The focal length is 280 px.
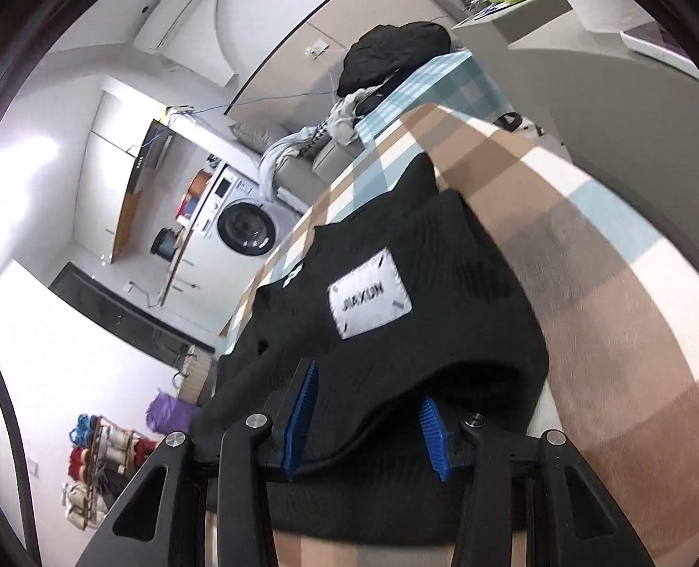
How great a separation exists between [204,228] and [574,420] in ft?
8.464

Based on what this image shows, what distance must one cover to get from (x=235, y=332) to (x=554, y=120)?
3.193ft

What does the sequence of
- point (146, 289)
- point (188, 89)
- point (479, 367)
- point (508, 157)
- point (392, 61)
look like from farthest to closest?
1. point (146, 289)
2. point (188, 89)
3. point (392, 61)
4. point (508, 157)
5. point (479, 367)

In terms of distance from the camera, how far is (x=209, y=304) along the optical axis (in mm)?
2734

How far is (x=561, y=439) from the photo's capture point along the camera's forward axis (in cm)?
5.5

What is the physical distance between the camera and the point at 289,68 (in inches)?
69.75

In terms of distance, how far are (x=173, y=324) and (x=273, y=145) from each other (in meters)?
2.163

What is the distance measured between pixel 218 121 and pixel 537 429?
8.406 feet

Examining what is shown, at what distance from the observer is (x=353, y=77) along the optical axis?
136.5cm

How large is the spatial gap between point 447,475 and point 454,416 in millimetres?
23

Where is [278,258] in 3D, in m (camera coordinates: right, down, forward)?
(-0.160, -0.057, 0.611)

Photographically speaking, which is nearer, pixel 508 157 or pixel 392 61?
pixel 508 157

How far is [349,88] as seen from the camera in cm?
140.5

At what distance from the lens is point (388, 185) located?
356 mm

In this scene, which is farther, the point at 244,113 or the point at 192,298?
the point at 192,298

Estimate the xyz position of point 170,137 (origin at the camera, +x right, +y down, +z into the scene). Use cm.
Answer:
(-171.2, -140.6, 196.5)

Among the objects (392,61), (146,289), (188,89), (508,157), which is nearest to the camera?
(508,157)

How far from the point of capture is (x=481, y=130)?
0.812 ft

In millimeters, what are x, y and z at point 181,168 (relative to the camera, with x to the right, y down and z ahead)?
(-1651, -1148, 2195)

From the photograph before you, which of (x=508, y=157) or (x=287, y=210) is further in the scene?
(x=287, y=210)

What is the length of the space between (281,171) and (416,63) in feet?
3.677

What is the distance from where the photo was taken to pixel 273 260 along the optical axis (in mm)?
634

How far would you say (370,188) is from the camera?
0.400m
